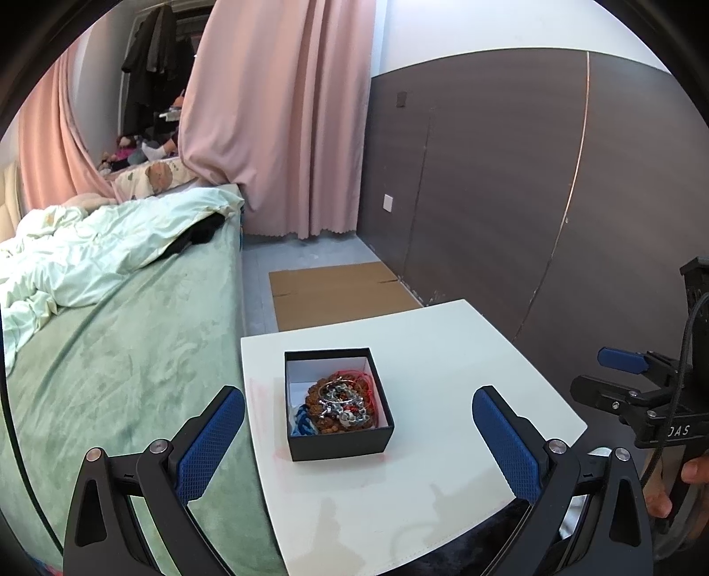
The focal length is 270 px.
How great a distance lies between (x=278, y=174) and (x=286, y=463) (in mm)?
1592

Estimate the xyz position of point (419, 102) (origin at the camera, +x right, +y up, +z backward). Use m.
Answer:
(0.302, 0.996, -1.018)

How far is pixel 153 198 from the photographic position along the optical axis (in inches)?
35.23

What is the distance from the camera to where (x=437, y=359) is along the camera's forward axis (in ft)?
1.343

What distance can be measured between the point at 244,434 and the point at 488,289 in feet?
2.949

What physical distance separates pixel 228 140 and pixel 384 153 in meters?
0.908

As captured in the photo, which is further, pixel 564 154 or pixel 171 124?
pixel 171 124

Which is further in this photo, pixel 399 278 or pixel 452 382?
pixel 399 278

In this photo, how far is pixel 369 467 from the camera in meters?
0.263

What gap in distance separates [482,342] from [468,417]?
16.7 cm

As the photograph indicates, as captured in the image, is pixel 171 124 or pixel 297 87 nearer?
pixel 297 87

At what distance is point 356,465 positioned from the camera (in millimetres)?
263

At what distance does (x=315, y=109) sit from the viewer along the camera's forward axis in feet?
4.244

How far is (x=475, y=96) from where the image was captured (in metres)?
0.718

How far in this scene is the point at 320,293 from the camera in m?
1.336

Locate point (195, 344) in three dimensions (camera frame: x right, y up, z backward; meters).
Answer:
(-0.259, -0.057, -0.381)

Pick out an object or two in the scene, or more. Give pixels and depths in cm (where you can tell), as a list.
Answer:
- low white table (442, 355): 41.8 cm
- rumpled pale-green duvet (89, 253)
- unmade bed (111, 337)

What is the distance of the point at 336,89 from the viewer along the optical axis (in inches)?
48.98
